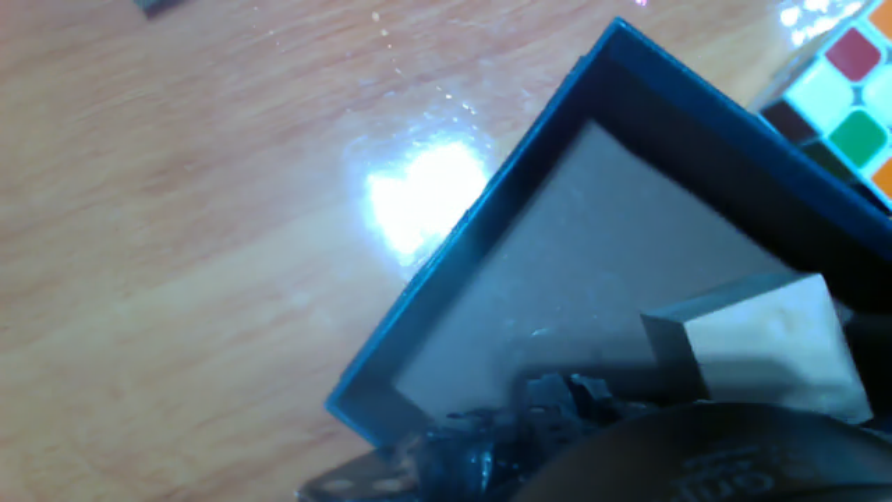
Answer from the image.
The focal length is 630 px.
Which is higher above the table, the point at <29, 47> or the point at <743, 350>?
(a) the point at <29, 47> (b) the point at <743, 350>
b
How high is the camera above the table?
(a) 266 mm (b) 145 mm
a
